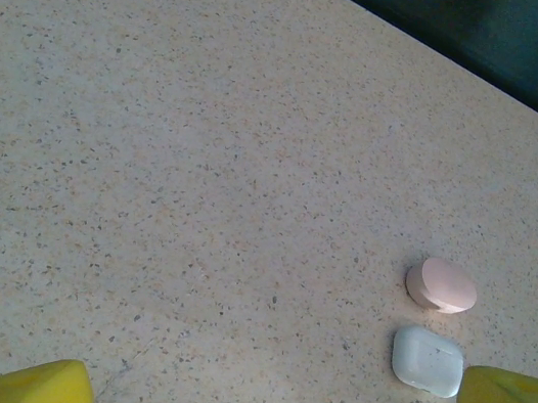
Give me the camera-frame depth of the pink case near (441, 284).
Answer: About 32.2 centimeters.
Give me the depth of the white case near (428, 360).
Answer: About 29.3 centimeters.
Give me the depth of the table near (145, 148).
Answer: About 29.3 centimeters.
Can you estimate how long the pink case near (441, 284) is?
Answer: About 6.2 centimeters.
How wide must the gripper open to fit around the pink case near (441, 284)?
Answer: About 4.3 centimeters.
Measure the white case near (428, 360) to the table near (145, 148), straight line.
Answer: About 26.1 centimeters.
